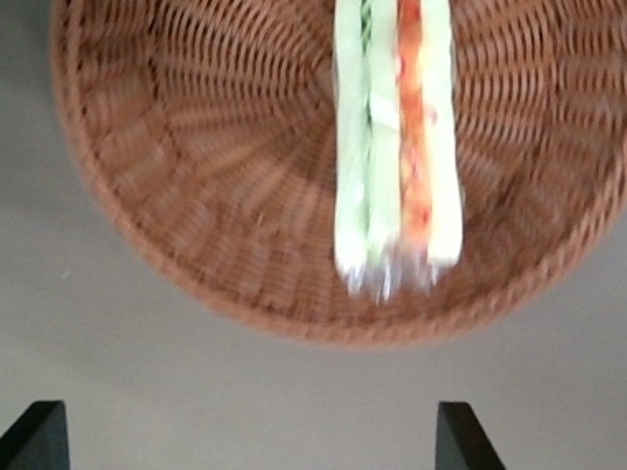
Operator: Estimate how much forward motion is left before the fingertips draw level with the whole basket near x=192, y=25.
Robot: 20.2 cm or so.
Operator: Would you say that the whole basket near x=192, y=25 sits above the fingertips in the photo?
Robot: Yes.
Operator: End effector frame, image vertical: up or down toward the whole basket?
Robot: Up, in the camera frame.
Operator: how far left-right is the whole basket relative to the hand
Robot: Around 4.7 cm to the left.
